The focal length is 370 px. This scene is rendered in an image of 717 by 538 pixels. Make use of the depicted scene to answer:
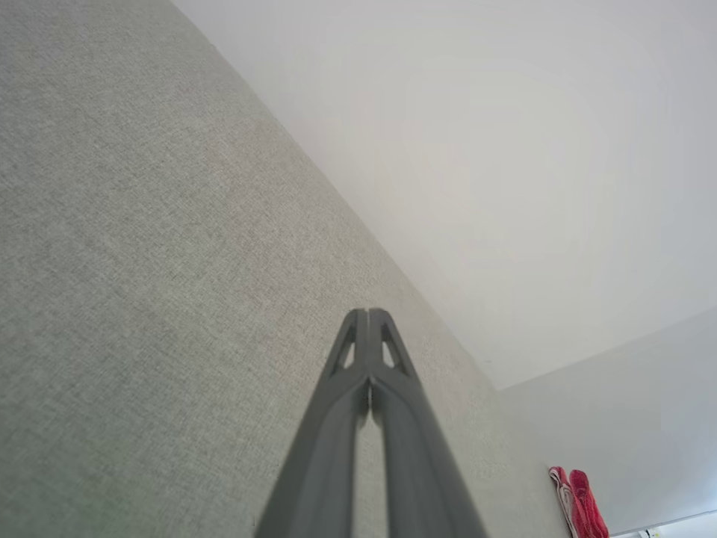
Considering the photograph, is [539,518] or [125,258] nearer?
[125,258]

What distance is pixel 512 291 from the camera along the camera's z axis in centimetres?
70.2

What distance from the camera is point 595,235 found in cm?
60.4

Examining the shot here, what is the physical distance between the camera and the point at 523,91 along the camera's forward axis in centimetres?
51.7

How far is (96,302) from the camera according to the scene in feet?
0.54

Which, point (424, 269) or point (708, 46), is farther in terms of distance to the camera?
point (424, 269)

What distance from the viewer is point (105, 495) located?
0.456ft

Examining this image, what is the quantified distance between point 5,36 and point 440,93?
1.613 feet

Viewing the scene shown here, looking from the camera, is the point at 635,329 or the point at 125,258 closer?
the point at 125,258

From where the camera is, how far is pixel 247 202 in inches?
10.84

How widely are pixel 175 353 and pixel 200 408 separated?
2.9 centimetres

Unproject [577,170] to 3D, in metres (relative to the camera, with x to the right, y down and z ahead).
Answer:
(0.345, -0.155, 0.558)

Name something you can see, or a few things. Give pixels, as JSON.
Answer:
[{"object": "garment", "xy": [579, 501]}]

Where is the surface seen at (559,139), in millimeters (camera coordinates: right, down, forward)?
(306, -198, 540)

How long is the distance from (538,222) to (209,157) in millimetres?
541

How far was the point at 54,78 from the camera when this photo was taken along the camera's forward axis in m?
0.20

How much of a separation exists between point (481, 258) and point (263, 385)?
0.55 metres

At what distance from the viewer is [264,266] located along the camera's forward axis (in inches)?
9.98
